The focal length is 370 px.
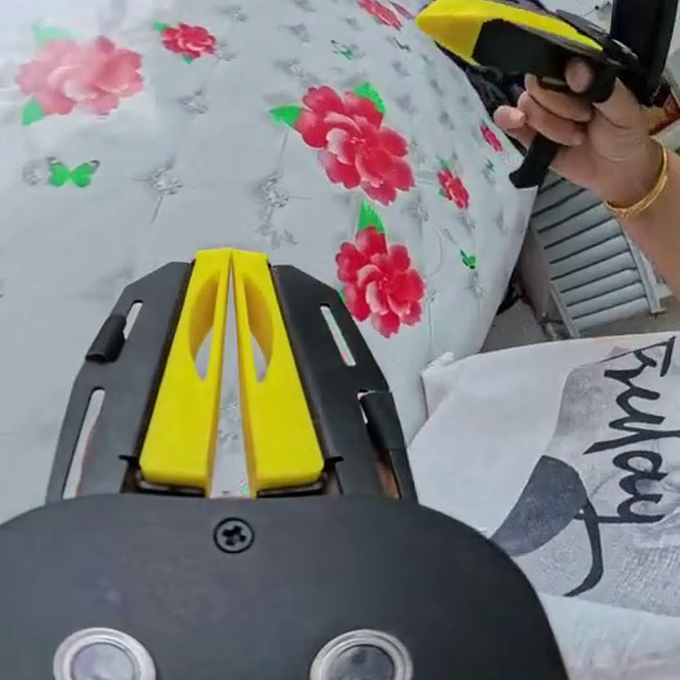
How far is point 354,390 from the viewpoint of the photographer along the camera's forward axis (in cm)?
8.5

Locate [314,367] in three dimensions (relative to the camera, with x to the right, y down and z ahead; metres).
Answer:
(-0.006, 0.006, 0.087)

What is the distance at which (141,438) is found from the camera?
0.212 ft

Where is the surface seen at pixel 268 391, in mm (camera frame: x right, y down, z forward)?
(-15, 12, 81)

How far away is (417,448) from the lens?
0.38 metres

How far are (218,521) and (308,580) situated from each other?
0.054ft

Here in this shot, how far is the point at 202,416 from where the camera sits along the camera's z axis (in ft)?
0.23

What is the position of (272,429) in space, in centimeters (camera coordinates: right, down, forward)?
(-1.3, 1.9, 7.5)

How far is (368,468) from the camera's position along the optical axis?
0.07m

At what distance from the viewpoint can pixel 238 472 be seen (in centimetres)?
28.3

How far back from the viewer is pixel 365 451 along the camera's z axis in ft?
0.25

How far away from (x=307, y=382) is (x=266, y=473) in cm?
2.4

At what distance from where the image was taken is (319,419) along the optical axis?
0.257 feet

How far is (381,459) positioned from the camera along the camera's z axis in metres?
0.08
